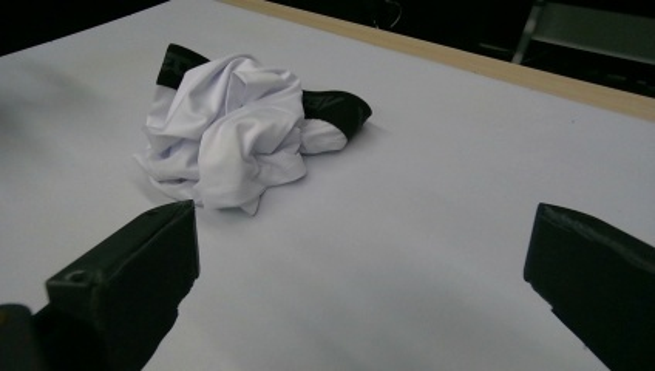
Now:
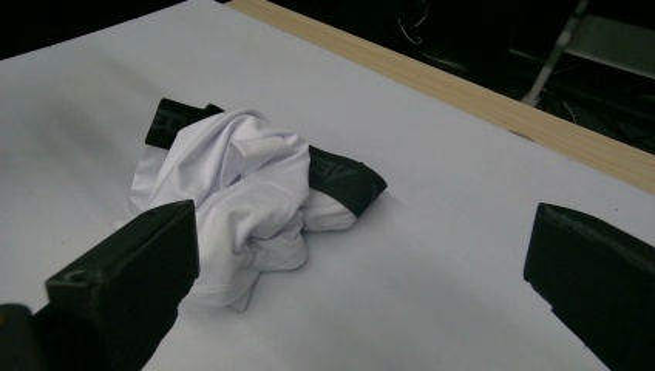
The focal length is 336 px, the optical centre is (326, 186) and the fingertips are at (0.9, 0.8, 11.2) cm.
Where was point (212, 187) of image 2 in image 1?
[219, 112]
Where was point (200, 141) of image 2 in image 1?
[205, 76]
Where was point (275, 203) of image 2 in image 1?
[275, 118]
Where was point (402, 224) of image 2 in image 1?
[389, 148]
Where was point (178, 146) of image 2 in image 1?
[186, 82]
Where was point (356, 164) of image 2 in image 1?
[342, 94]
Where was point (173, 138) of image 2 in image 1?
[181, 78]
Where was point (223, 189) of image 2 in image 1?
[228, 113]
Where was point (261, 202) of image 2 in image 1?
[263, 117]
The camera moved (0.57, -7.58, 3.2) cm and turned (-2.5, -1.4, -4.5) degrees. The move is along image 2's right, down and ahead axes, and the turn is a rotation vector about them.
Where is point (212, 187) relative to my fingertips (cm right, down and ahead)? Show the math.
Match in image 1: (219, 112)
Lens distortion: small
Corrected for the turn = (219, 112) rotated by (2.5, 1.4, 4.5) degrees = (234, 89)
Disparity in y = 89 - 187 = -98 px
Pixels from centre = 89 - 186 = -97 px
Depth = (focal length · move down - pixels from centre · move ahead) / disparity = (336 · (-7.58) - (-97) · 3.2) / (-98) = (-2546.88 - (-310.4)) / (-98) = -2236.48 / (-98) = 22.8 cm
Right of the camera = (x - centre x) · depth / focal length = (212 - 326) · 22.8 / 336 = -7.7 cm
Down from the camera = (y - centre y) · depth / focal length = (187 - 186) · 22.8 / 336 = 0.1 cm
From the fingertips = (right, down, depth) - fingertips = (-7.7, 0.1, 22.8) - (0.9, 0.8, 11.2) = (-8.6, -0.7, 11.6) cm
Is that point where the fingertips would close? no
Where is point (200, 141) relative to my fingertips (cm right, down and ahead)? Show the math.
Match in image 1: (205, 76)
Lens distortion: small
Corrected for the turn = (205, 76) rotated by (2.5, 1.4, 4.5) degrees = (222, 52)
Disparity in y = 52 - 141 = -89 px
Pixels from centre = 52 - 186 = -134 px
Depth = (focal length · move down - pixels from centre · move ahead) / disparity = (336 · (-7.58) - (-134) · 3.2) / (-89) = (-2546.88 - (-428.8)) / (-89) = -2118.08 / (-89) = 23.8 cm
Right of the camera = (x - centre x) · depth / focal length = (200 - 326) · 23.8 / 336 = -8.9 cm
Down from the camera = (y - centre y) · depth / focal length = (141 - 186) · 23.8 / 336 = -3.2 cm
From the fingertips = (right, down, depth) - fingertips = (-8.9, -3.2, 23.8) - (0.9, 0.8, 11.2) = (-9.8, -4.0, 12.6) cm
Is that point where the fingertips would close? no
